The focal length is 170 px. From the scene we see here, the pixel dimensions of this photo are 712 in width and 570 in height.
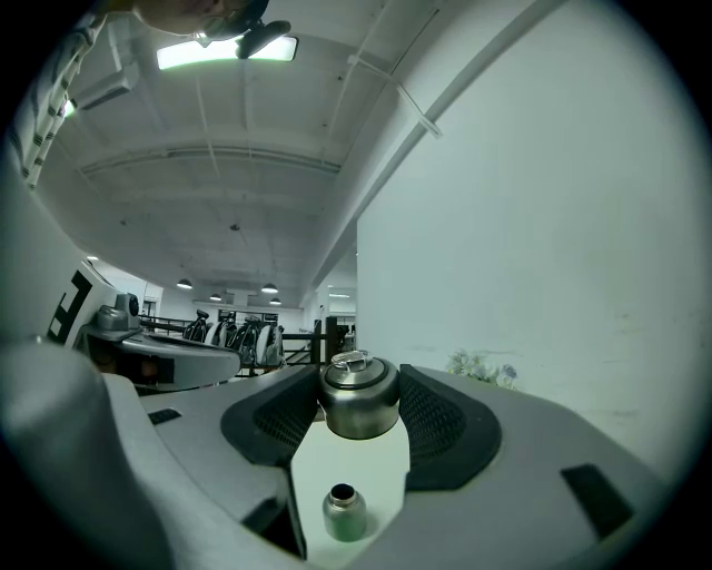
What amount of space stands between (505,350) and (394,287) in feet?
2.03

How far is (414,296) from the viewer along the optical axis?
2.483 feet

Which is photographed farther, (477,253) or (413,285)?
(413,285)

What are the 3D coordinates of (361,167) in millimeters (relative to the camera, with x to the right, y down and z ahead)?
(43, -1196, 1524)

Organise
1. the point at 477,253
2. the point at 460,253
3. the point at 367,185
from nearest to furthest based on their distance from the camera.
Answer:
the point at 477,253 → the point at 460,253 → the point at 367,185

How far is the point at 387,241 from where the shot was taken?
103.4 centimetres

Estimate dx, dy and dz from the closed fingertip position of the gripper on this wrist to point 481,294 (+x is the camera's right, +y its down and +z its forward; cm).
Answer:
(39.7, -2.0, 35.0)

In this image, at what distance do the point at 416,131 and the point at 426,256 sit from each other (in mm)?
749

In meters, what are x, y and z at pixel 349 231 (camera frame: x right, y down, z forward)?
(-0.078, -0.593, 1.827)

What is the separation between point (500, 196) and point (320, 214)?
11.050 ft

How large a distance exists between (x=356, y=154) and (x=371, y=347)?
2.08 metres

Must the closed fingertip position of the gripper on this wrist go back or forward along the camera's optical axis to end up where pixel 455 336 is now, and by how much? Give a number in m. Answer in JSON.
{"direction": "forward", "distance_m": 0.418}

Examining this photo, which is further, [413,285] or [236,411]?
[413,285]

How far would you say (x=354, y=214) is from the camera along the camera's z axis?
60.76 inches

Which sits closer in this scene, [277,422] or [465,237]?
[277,422]

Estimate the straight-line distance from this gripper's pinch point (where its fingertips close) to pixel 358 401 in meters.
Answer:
0.03

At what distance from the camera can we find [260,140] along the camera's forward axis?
170.7 centimetres

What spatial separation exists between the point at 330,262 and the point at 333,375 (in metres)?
2.73

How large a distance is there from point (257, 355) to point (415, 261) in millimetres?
1602

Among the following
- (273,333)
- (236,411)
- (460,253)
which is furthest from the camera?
(273,333)

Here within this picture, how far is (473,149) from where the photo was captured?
0.47m

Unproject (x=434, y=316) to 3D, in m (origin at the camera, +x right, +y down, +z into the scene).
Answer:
(0.310, 0.131, 0.631)

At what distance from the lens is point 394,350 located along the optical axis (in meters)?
0.85

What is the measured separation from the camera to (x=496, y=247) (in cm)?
41.7

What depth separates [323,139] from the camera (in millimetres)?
1851

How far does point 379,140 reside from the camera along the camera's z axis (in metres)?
1.16

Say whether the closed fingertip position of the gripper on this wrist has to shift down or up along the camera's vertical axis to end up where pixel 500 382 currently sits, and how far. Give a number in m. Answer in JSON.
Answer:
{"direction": "down", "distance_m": 0.172}
